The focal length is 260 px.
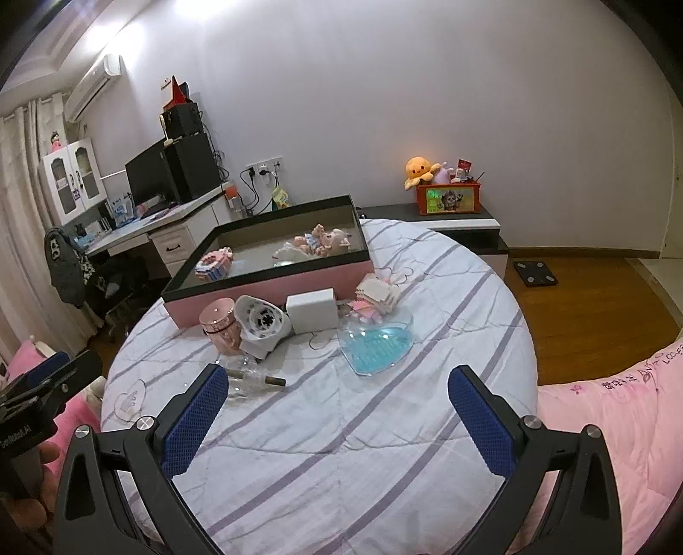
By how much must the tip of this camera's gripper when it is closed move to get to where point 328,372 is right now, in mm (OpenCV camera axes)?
(-8, 35, 99)

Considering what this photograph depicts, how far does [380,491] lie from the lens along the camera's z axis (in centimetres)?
13.4

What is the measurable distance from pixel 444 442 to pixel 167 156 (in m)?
1.60

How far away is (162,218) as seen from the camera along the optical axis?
1103 mm

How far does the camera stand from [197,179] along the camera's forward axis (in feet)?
4.05

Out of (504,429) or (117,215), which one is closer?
(504,429)

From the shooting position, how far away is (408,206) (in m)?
1.38

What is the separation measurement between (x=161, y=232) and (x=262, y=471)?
1.38 m

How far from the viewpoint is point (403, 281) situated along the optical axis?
0.31 m

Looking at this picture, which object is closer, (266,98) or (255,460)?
(255,460)

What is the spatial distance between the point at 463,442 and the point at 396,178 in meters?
1.44

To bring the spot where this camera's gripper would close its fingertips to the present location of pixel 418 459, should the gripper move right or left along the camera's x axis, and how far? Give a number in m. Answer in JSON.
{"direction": "right", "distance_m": 0.055}

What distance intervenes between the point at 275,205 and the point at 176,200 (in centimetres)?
66.1

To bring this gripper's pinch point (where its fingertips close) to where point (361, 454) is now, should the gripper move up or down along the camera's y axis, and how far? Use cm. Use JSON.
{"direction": "down", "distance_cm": 7.7}

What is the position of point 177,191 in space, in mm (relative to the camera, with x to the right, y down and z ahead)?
(-894, -574, 1206)

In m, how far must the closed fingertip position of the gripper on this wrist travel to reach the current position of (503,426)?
0.08

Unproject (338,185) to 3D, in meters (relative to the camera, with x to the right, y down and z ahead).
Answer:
(0.011, -0.618, 1.435)

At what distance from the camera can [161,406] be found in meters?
0.22

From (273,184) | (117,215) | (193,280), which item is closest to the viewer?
(193,280)

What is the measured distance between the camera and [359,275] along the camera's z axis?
0.961 ft

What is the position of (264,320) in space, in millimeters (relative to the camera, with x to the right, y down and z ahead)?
(-74, 28, 264)

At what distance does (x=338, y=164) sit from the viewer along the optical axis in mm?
1360

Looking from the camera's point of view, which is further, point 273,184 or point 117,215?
point 117,215

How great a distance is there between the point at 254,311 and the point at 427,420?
18.9 cm

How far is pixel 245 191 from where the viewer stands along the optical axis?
151.3 centimetres

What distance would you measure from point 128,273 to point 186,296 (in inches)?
72.76

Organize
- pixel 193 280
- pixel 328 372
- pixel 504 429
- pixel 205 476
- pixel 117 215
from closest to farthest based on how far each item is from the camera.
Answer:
pixel 504 429 < pixel 205 476 < pixel 328 372 < pixel 193 280 < pixel 117 215
